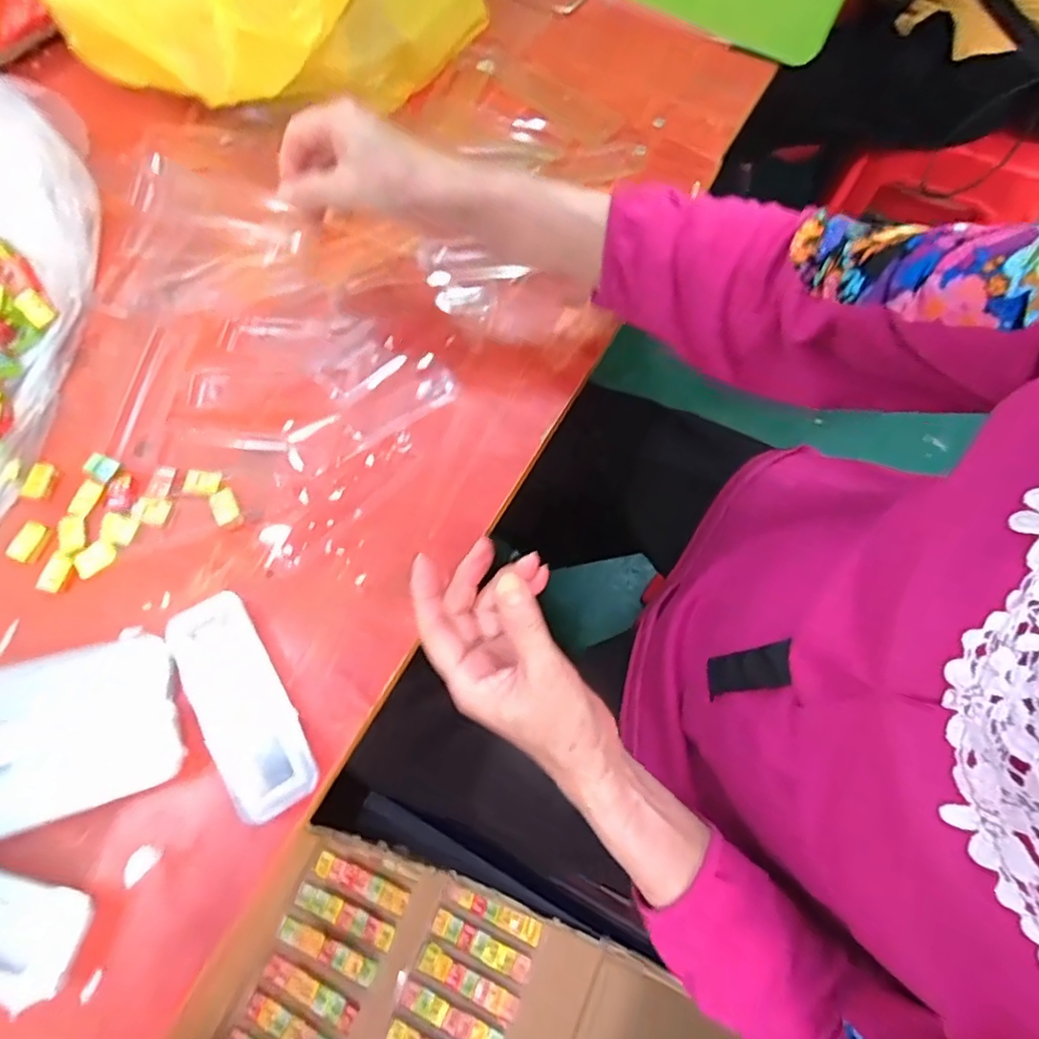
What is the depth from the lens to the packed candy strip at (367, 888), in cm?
70.6
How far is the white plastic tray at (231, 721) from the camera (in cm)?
37.8
